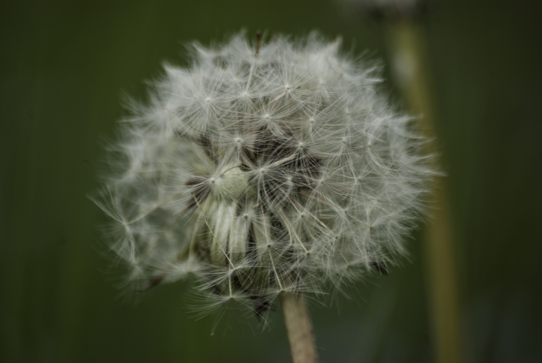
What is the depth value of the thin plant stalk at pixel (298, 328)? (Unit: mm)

57 mm

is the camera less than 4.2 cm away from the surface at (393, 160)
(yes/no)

no

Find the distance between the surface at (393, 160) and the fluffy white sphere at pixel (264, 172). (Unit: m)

0.018 m

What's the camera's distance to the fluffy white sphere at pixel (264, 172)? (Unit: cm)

6.0 cm

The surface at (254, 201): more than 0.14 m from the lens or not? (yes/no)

no

